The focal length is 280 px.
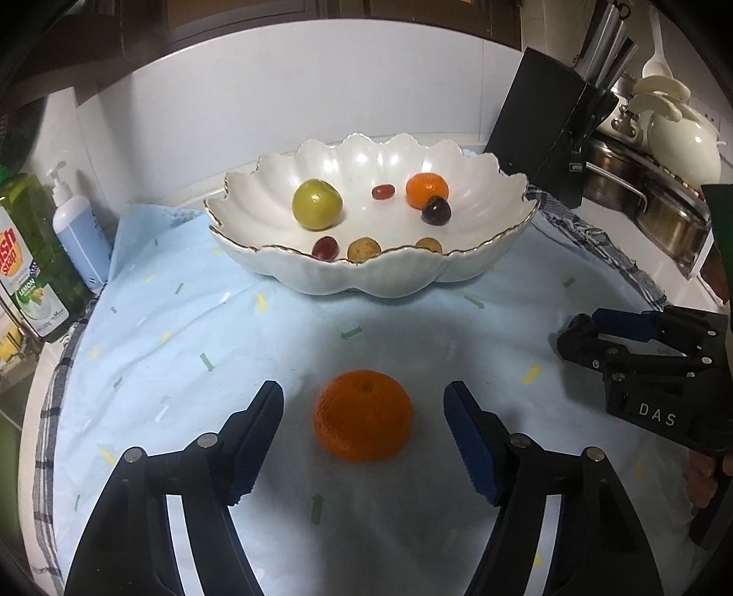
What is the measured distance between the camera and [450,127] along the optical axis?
36.9 cm

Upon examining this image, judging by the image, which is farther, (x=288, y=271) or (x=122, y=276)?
(x=122, y=276)

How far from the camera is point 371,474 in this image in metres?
0.12

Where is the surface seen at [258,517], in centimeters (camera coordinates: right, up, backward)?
(-5.2, -10.1, -10.4)

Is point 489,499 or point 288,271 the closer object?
point 489,499

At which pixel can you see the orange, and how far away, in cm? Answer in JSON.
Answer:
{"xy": [363, 415], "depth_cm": 11.2}

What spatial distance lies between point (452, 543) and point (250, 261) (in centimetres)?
19.4

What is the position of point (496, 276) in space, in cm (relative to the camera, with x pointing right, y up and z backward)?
(10.7, 2.8, -20.9)

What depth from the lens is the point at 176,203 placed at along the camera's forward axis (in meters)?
0.29

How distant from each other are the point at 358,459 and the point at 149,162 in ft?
1.26

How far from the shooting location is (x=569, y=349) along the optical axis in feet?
0.47

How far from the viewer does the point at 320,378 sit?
0.526 ft

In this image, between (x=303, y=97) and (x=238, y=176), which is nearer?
(x=238, y=176)

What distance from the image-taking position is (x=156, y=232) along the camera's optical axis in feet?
0.93

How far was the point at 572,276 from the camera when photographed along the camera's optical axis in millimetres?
201

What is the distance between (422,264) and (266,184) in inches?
8.86

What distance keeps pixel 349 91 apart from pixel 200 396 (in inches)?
14.78

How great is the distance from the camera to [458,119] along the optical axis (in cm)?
36.3

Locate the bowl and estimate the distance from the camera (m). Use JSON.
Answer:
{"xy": [367, 274], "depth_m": 0.143}
